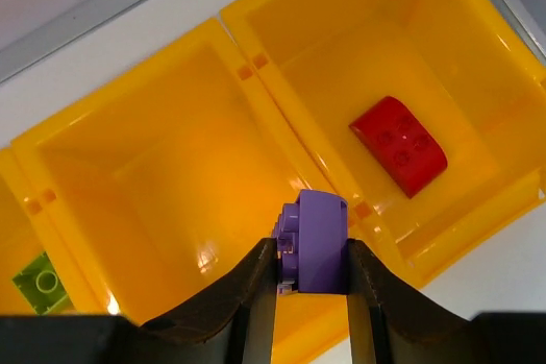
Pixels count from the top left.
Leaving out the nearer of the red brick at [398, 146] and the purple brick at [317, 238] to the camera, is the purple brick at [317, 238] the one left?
No.
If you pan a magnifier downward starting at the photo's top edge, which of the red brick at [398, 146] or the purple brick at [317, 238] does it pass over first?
The red brick.
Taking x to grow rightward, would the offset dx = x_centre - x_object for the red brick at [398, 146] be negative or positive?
Negative.
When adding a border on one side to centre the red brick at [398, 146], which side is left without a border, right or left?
Left.
